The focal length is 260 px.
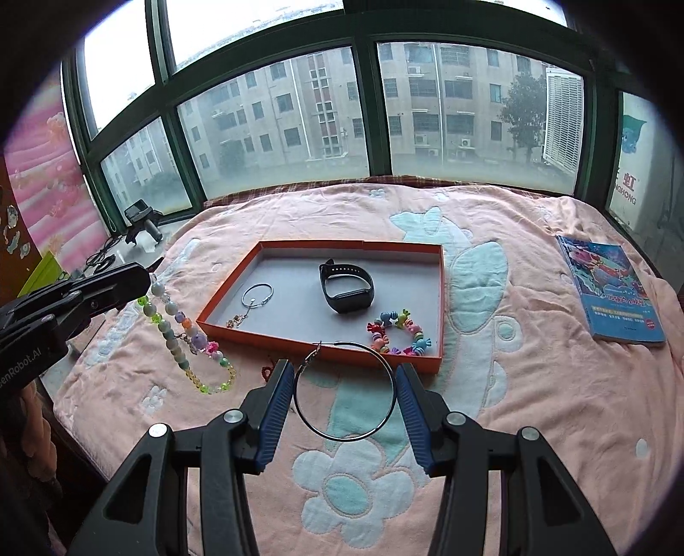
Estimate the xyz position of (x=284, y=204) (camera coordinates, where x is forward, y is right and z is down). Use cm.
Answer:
(61.4, -14.4, -22.7)

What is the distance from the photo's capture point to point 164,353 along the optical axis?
0.311 m

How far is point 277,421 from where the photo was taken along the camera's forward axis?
0.087 m

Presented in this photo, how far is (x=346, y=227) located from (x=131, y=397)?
0.464 metres

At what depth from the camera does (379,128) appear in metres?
0.531

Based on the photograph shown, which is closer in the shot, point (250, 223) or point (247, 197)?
point (250, 223)

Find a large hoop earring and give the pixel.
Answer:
(343, 391)

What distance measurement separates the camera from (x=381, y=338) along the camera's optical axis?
0.272 m

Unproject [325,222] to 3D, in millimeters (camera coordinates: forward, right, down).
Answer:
(513, -35, -147)

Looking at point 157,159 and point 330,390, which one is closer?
point 330,390

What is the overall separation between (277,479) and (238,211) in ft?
2.096

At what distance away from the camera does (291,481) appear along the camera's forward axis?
18.1 centimetres

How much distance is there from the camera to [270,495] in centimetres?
17.1

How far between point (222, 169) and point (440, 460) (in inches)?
34.55

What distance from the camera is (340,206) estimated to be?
1.806 feet

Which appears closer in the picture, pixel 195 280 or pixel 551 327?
pixel 551 327

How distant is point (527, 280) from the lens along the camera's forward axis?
308mm

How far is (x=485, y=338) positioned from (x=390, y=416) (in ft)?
0.449

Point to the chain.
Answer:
[187, 339]
